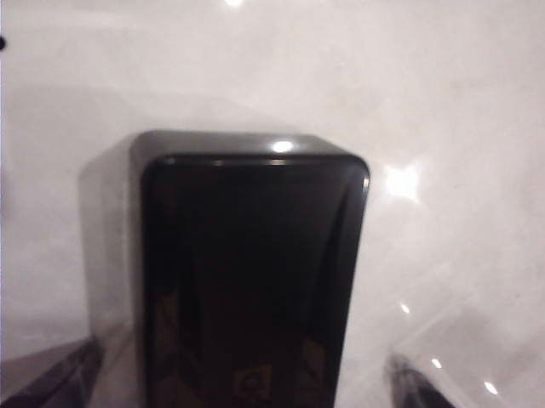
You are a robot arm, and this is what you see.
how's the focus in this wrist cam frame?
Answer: Soft and slightly blurry.
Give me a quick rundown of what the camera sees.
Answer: A black, glossy rectangular object with rounded corners sits on a shiny grey-white surface and runs off the bottom of the frame. Bright light reflections show on the surface, and dark blurry shapes, likely gripper fingertips, poke in at the lower left and lower right.
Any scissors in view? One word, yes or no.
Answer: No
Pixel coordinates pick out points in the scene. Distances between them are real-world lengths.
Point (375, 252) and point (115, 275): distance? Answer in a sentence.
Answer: They're about 81 millimetres apart.
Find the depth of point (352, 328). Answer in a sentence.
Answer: The camera is 139 millimetres from point (352, 328).
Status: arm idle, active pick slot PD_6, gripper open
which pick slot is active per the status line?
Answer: The active pick slot is PD_6.
